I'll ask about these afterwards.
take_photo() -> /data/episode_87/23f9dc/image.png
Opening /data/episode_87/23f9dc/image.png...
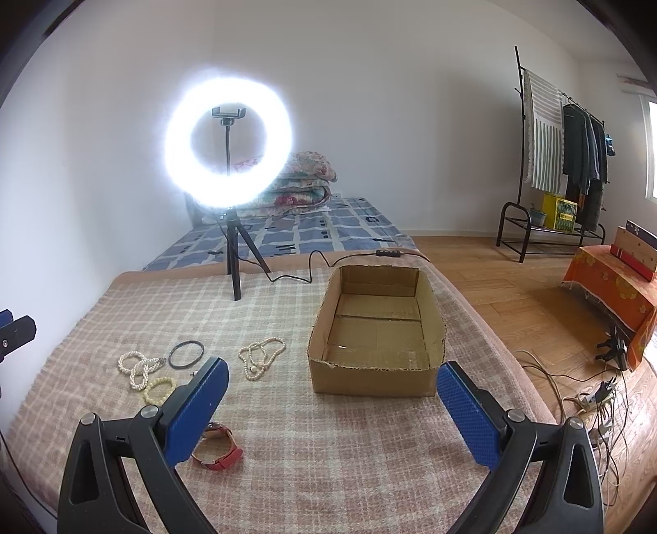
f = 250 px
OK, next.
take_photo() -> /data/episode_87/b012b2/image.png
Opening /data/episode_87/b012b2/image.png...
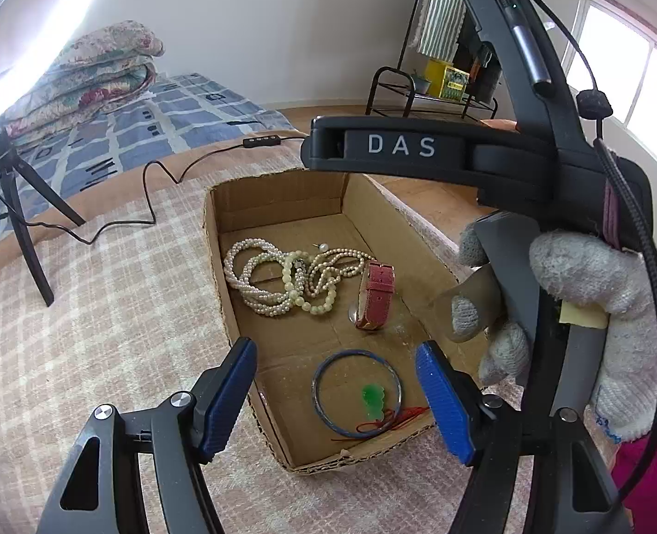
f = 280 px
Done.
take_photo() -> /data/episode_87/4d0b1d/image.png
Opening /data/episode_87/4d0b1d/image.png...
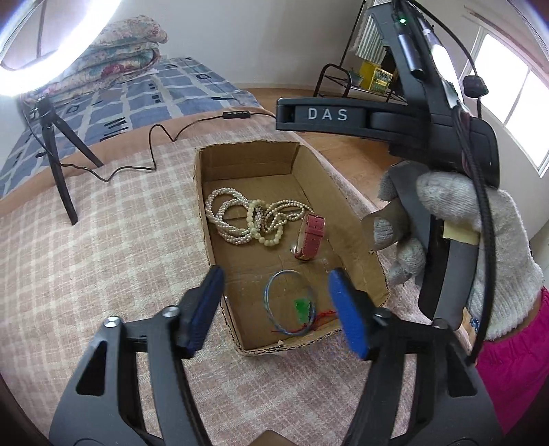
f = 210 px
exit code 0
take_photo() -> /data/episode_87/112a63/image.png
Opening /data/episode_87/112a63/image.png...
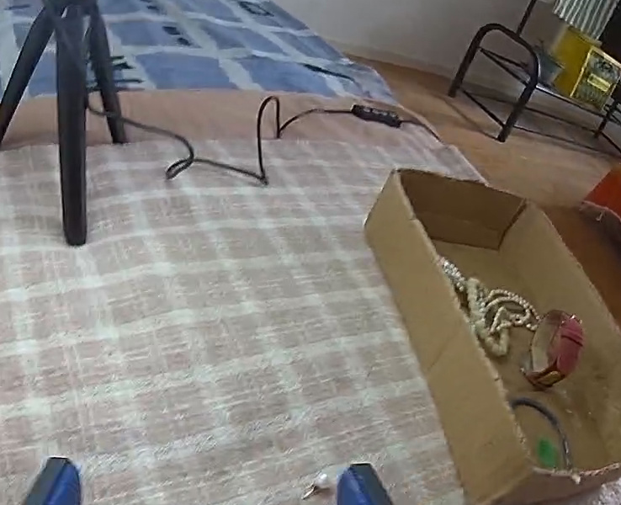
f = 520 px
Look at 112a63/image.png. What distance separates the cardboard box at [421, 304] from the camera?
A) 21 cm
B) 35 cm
B)

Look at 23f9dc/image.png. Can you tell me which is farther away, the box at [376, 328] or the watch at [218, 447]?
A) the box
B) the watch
A)

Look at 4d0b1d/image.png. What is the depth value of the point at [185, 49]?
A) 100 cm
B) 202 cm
A)

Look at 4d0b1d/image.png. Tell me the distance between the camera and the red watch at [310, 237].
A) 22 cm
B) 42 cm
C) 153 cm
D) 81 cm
A)

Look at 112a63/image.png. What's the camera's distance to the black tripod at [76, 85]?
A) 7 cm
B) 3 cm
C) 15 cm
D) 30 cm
D)

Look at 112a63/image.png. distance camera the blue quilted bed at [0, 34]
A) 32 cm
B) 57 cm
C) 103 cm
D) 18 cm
B)

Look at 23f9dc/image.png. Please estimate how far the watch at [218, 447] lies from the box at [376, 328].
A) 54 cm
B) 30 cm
B)

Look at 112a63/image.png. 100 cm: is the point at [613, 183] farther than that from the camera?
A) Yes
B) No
A)

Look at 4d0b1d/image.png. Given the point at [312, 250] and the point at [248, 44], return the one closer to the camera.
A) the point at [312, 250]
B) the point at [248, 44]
A)

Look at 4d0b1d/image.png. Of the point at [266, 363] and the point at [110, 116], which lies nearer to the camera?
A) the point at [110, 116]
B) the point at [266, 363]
B)

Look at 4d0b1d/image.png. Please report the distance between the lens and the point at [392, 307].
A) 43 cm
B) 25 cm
B)

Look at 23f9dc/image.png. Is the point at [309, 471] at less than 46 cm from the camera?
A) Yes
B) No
A)

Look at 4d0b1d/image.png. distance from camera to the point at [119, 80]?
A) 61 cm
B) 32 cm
A)

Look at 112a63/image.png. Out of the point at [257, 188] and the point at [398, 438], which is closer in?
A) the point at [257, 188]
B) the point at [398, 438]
B)

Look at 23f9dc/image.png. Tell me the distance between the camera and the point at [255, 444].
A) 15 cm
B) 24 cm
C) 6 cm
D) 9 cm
B)

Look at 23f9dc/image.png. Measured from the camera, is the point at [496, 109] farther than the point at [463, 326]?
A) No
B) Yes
B)

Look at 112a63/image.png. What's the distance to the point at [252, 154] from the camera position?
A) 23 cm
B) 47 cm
B)

